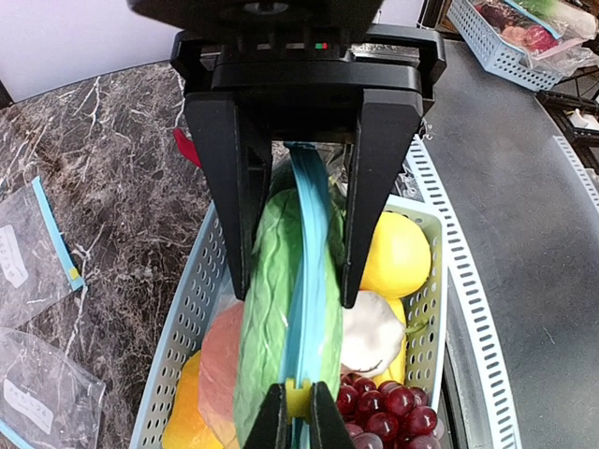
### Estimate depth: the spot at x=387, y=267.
24 centimetres

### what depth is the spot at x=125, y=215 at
36 centimetres

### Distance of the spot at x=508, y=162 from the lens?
42 centimetres

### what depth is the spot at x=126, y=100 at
47 centimetres

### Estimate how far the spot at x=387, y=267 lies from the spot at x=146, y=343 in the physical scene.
24 centimetres

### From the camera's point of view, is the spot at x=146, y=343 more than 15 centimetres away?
yes

